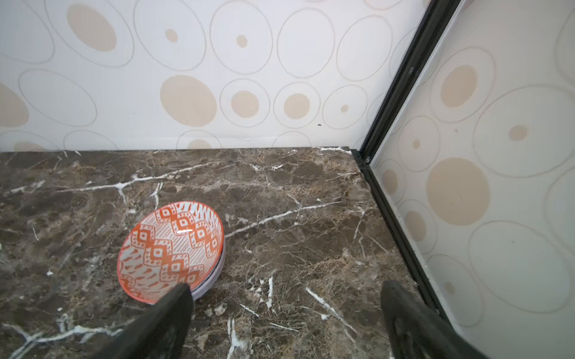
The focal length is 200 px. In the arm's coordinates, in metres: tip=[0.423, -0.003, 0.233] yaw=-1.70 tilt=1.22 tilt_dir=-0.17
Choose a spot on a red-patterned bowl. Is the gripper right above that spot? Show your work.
Red-patterned bowl: at (170, 252)
Spot straight below the gripper: (269, 345)
Offset right in the image: about -0.142 m
Offset up in the image: about 0.093 m
Image right, in the arm's axes = (cos(yaw), sin(yaw)) = (cos(-1.70), sin(-1.70)) = (-0.129, -0.992)
Image up, in the arm's axes = (-sin(yaw), cos(yaw)) = (0.992, -0.129)
Move = offset right * image right + offset up * image up = -0.142 * (-0.129, -0.992) + 0.093 * (0.992, -0.129) = (0.111, 0.129) m
Goal = tip + move = (0.423, -0.003) + (0.111, 0.129) = (0.534, 0.126) m
Distance to move = sqrt(0.111^2 + 0.129^2) = 0.170 m
Lined up (within 0.02 m)? 0.170 >= 0.02, so no
